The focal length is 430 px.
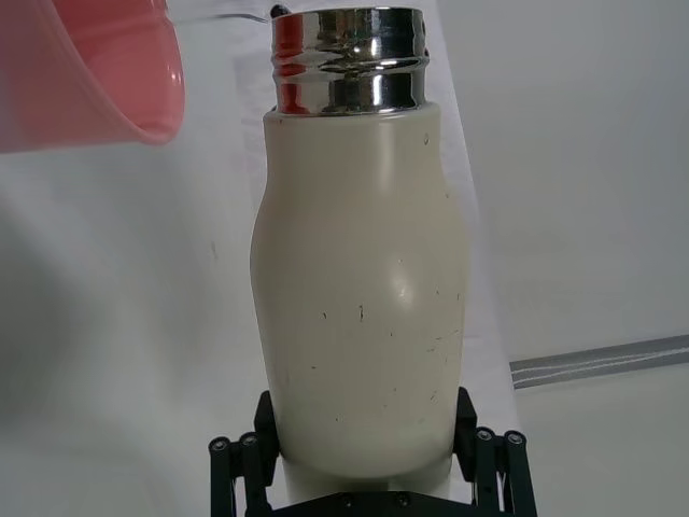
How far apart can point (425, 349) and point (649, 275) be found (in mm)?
827

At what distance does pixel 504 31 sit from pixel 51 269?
0.846 metres

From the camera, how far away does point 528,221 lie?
782 mm

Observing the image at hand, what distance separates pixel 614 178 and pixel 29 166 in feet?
2.826

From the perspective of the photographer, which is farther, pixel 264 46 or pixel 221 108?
pixel 264 46

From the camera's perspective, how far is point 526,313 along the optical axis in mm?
782

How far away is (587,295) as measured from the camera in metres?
0.771

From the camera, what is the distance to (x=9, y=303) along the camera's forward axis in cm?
15.7

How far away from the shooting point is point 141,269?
0.255 metres

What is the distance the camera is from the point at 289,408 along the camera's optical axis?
14.2 centimetres

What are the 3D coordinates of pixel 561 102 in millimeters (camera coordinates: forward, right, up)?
(769, 389, 297)

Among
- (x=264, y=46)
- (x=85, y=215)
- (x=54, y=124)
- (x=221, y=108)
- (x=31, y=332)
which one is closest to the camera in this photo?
(x=54, y=124)

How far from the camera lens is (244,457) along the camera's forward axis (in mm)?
145

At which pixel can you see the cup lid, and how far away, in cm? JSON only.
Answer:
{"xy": [349, 65], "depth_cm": 10.1}

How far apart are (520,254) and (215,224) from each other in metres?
0.586

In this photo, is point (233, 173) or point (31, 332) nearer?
point (31, 332)

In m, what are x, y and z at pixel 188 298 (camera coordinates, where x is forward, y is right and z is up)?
(0.315, -0.118, -0.025)

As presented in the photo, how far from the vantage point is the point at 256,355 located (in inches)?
18.11
